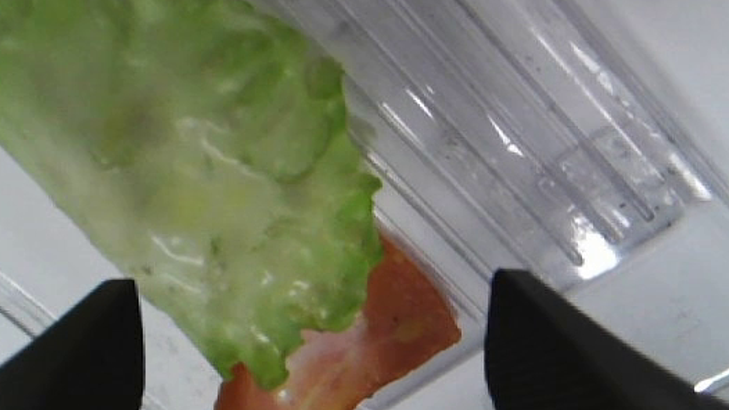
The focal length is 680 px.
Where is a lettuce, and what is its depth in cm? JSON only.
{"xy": [175, 117], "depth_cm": 15.0}
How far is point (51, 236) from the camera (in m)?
0.205
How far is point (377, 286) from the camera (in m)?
0.195
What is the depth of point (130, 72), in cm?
14.6
